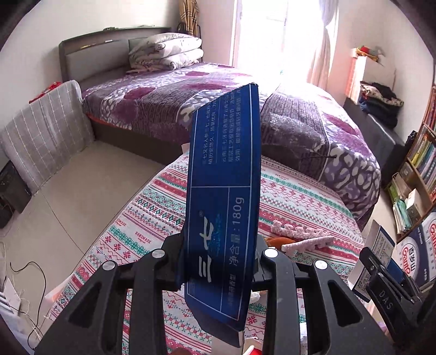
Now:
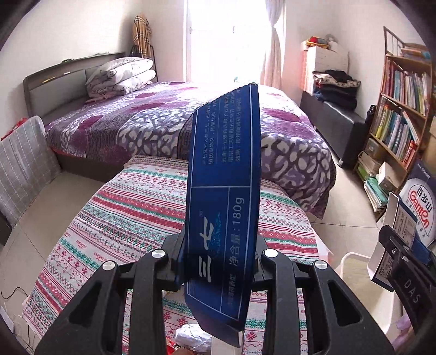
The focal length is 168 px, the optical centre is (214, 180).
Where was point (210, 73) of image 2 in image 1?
[257, 62]
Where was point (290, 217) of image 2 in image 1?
[349, 229]
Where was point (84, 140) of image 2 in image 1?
[132, 111]
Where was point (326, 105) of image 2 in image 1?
[370, 118]
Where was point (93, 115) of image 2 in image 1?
[141, 86]
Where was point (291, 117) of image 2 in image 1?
[348, 128]
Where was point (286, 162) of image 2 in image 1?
[348, 175]
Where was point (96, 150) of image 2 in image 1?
[147, 124]
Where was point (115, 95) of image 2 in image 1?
[161, 69]
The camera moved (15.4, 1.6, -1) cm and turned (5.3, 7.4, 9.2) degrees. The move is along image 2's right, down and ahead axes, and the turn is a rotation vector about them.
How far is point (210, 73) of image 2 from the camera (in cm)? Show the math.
In image 1: (257, 62)
Lens distortion: too large to triangulate
Depth by eye ~ 220.8 cm
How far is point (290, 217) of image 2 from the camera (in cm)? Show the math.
In image 1: (349, 229)
Lens distortion: too large to triangulate
Depth by eye ~ 38.0 cm
